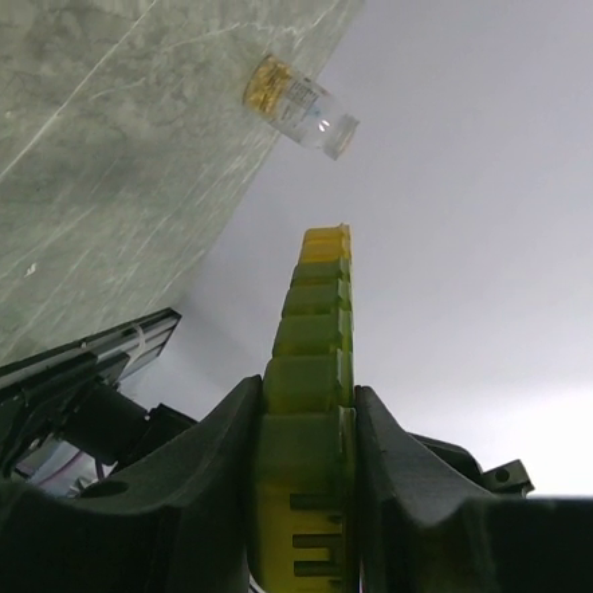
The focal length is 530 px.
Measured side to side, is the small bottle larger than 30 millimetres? Yes.
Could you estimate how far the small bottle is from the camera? Estimated at 440 millimetres.
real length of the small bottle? Around 97 millimetres long.
